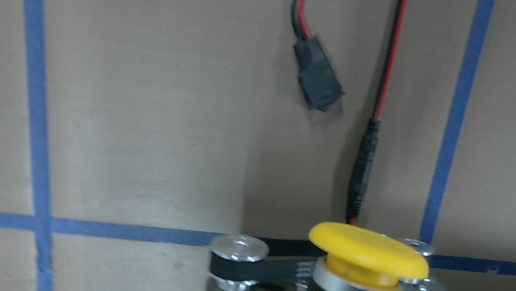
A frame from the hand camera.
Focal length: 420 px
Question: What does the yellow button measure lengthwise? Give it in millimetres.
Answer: 42

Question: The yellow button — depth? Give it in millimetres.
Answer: 141

